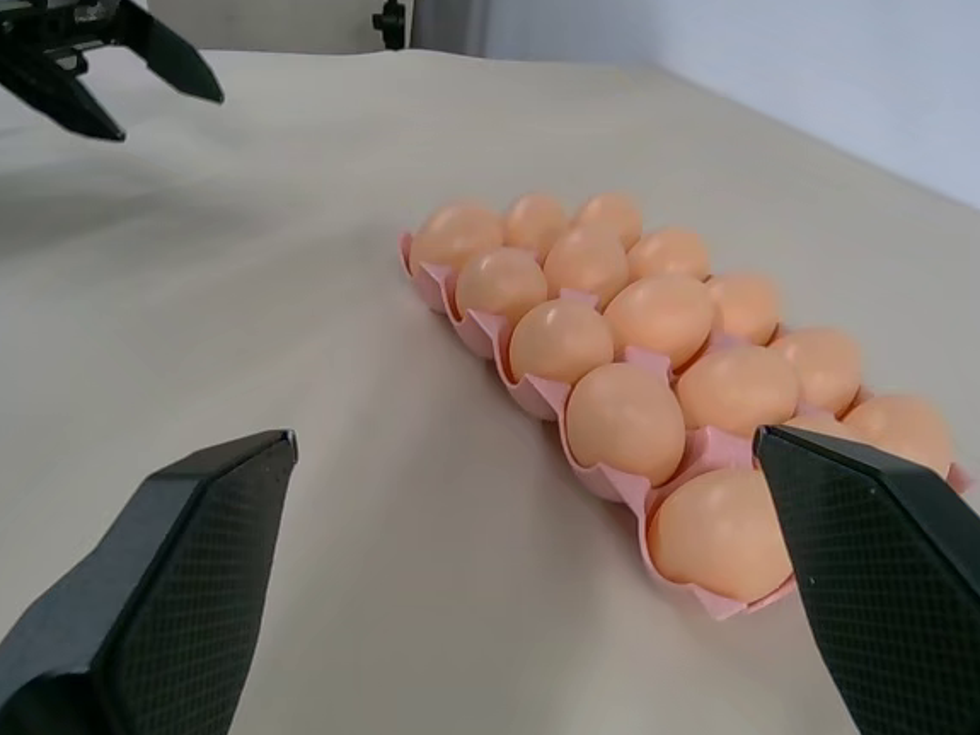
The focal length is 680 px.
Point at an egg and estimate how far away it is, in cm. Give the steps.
Pixel: (626, 423)
Edges: (568, 405), (684, 435)
Size in pixels = sqrt((684 - 568)**2 + (435 - 405)**2) = 120 px
Real size ~ 4.1 cm
Depth = focal length * real size / size in pixels = 680 * 4.1 / 120 = 23.2 cm
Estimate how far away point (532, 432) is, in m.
0.28
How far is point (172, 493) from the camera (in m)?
0.07
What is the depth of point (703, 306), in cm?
28.0
